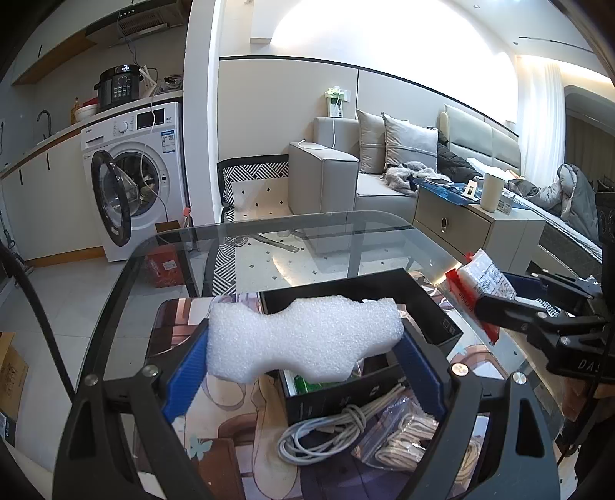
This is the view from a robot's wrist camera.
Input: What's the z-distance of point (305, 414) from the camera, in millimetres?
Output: Looks like 164 mm.
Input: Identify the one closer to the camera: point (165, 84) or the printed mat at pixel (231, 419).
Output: The printed mat at pixel (231, 419) is closer.
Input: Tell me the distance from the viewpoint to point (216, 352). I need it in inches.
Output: Close to 3.5 in.
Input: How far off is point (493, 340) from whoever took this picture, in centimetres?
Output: The camera is 11.5 cm from point (493, 340).
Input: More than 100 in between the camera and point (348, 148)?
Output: No.
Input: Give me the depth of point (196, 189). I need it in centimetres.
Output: It's about 110.5 cm away.
